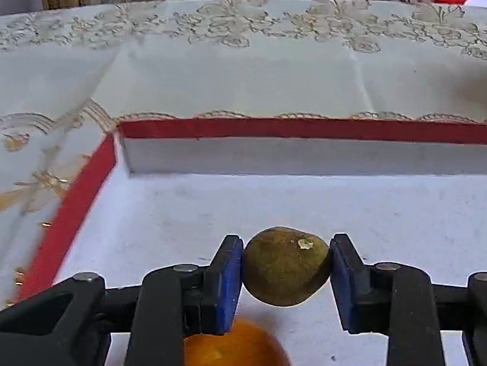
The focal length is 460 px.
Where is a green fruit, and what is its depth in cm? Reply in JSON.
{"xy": [284, 263], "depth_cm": 13.3}
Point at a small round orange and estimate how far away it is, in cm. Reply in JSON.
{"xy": [245, 351], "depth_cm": 13.5}
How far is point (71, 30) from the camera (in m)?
0.438
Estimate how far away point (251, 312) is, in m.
0.183
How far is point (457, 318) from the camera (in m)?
0.094
